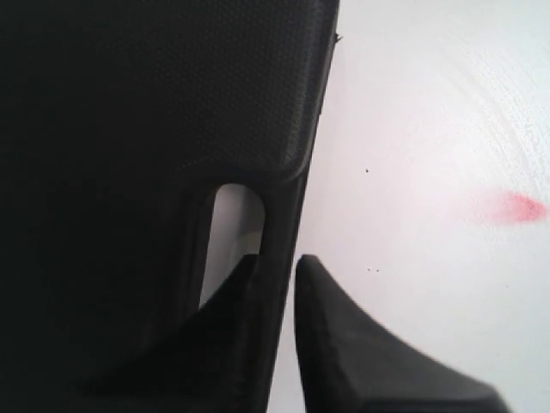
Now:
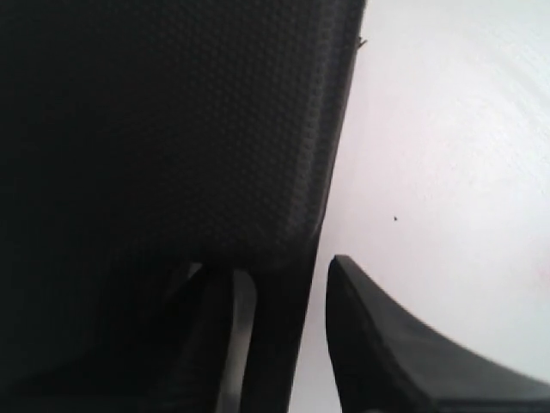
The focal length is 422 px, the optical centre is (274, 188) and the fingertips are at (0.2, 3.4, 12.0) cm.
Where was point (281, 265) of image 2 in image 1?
[282, 182]
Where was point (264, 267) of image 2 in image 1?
[270, 182]
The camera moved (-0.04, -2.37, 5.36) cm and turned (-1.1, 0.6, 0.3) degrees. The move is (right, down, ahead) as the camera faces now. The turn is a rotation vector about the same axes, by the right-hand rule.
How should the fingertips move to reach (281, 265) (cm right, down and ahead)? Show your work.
In image 1: (282, 182)
Lens distortion: small
Without the rotation = (282, 182) rotated by (1.1, -0.6, -0.3) degrees = (278, 174)
Parallax in y = 174 − 265 = -91 px
Pixels from centre = 174 − 188 = -14 px
Depth = (focal length × move down − pixels from centre × move ahead) ÷ parallax = (422 × (-2.37) − (-14) × 5.36) ÷ (-91) = (-1000.14 − (-75.04)) ÷ (-91) = -925.1 ÷ (-91) = 10.2 cm
Right of the camera = (x − centre x) × depth ÷ focal length = (281 − 274) × 10.2 ÷ 422 = 0.2 cm
Down from the camera = (y − centre y) × depth ÷ focal length = (265 − 188) × 10.2 ÷ 422 = 1.9 cm
From the fingertips = (right, down, depth) − fingertips = (0.2, 1.9, 10.2) − (0.2, 3.4, 12.0) = (0.0, -1.5, -1.8) cm
If I closed now, would that point be between the fingertips? no
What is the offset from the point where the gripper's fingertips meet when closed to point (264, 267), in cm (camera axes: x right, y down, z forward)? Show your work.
In image 1: (270, 182)
Lens distortion: small
Without the rotation = (270, 182) rotated by (1.1, -0.6, -0.3) degrees = (266, 174)
Parallax in y = 174 − 267 = -93 px
Pixels from centre = 174 − 188 = -14 px
Depth = (focal length × move down − pixels from centre × move ahead) ÷ parallax = (422 × (-2.37) − (-14) × 5.36) ÷ (-93) = (-1000.14 − (-75.04)) ÷ (-93) = -925.1 ÷ (-93) = 9.9 cm
Right of the camera = (x − centre x) × depth ÷ focal length = (264 − 274) × 9.9 ÷ 422 = -0.2 cm
Down from the camera = (y − centre y) × depth ÷ focal length = (267 − 188) × 9.9 ÷ 422 = 1.9 cm
From the fingertips = (right, down, depth) − fingertips = (-0.2, 1.9, 9.9) − (0.2, 3.4, 12.0) = (-0.4, -1.5, -2.1) cm
If I closed now, would that point be between the fingertips? no
